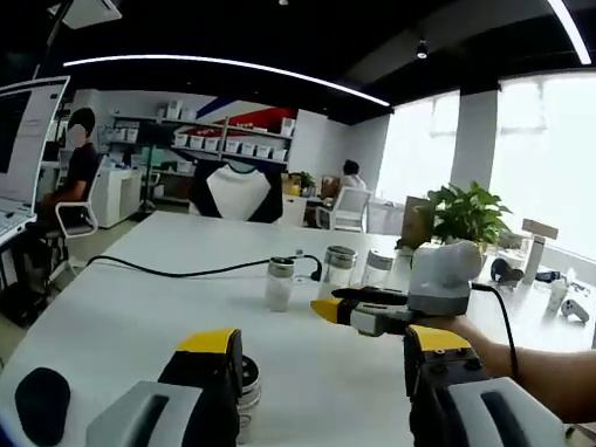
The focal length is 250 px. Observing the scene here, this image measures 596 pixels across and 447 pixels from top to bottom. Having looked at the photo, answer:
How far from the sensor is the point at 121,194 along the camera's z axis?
287.5cm

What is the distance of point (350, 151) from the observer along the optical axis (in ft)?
18.057

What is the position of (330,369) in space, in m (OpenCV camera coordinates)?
(0.039, 0.196, 0.287)

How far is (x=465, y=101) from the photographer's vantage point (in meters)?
2.381

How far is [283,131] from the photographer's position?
5099 millimetres

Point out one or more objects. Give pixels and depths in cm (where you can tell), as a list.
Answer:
- dark mouse (40, 405)
- potted plant (470, 215): 77.8 cm
- black cable (177, 275)

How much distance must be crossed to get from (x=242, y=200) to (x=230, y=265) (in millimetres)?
656

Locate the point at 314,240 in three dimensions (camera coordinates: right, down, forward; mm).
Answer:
(66, 68, 991)

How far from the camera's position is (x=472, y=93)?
224.5cm

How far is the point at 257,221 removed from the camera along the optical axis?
1204 millimetres

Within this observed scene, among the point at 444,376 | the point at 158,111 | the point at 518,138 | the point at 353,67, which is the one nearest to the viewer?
the point at 444,376

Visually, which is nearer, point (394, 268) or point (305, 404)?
point (305, 404)

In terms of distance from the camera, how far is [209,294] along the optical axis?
0.433 meters

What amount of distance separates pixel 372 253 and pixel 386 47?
10.299 ft

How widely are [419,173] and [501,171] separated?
144.1 cm

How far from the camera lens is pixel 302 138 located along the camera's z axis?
5281mm

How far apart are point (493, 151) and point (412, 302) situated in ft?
9.470

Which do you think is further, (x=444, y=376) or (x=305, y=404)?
(x=305, y=404)
